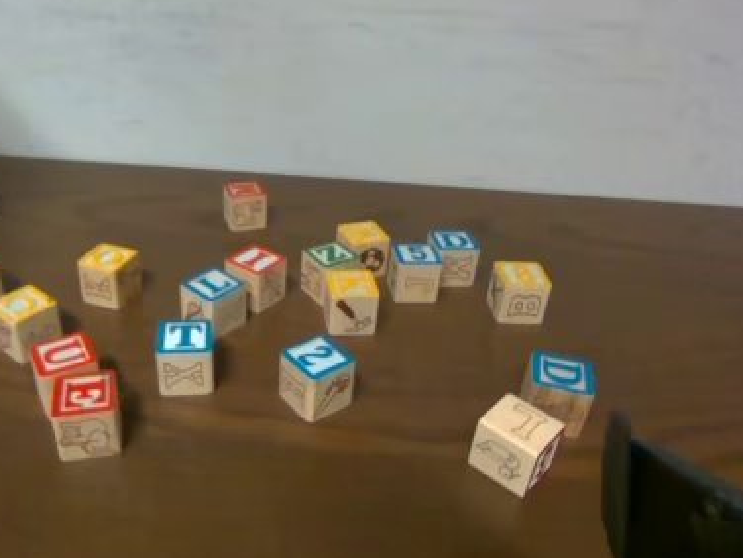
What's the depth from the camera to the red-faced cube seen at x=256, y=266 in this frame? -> That's 41 cm.
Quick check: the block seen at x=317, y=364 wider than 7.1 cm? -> no
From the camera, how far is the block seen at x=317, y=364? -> The block seen at x=317, y=364 sits about 33 cm away.
